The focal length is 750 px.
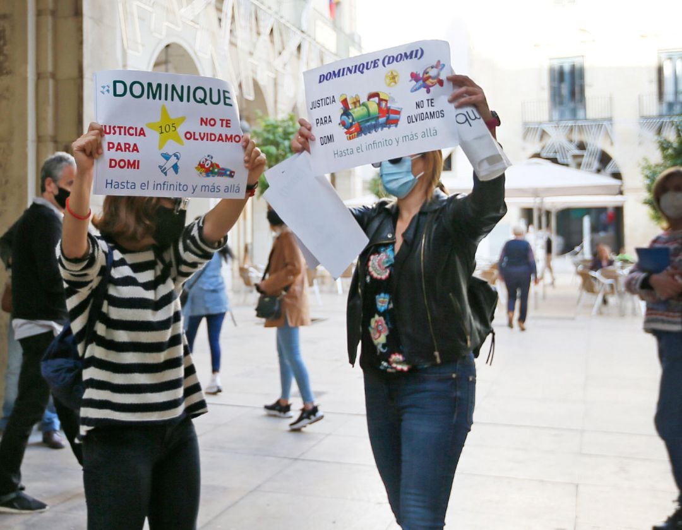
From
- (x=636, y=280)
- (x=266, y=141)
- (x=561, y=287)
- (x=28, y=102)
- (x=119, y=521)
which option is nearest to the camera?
(x=119, y=521)

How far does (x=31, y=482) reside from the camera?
15.8ft

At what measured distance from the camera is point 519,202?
2045 cm

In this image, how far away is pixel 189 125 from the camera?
267 centimetres

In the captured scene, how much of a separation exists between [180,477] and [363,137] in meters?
1.34

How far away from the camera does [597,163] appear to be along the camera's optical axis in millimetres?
35625

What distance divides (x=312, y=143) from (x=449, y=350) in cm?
92

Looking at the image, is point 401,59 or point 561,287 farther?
point 561,287

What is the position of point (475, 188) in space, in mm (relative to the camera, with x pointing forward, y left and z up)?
(2576, -460, 261)

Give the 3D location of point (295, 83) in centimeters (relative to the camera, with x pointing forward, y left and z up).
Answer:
(1428, 87, 343)

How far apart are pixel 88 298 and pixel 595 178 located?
14.5 meters

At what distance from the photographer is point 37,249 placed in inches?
180

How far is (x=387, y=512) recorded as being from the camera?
14.3 feet

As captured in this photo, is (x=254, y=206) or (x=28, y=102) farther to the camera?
(x=254, y=206)

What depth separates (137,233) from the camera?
253 centimetres

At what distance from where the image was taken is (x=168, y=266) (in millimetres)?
2619

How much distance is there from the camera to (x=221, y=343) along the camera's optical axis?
11.3 metres

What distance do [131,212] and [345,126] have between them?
0.83 meters

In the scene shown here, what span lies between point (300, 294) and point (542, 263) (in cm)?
1790

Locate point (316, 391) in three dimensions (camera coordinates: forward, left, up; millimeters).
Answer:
(7797, 258, -1311)

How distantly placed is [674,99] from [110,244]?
35013mm

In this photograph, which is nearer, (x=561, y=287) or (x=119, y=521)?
(x=119, y=521)

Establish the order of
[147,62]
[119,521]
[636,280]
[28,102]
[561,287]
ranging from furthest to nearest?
[561,287] → [147,62] → [28,102] → [636,280] → [119,521]
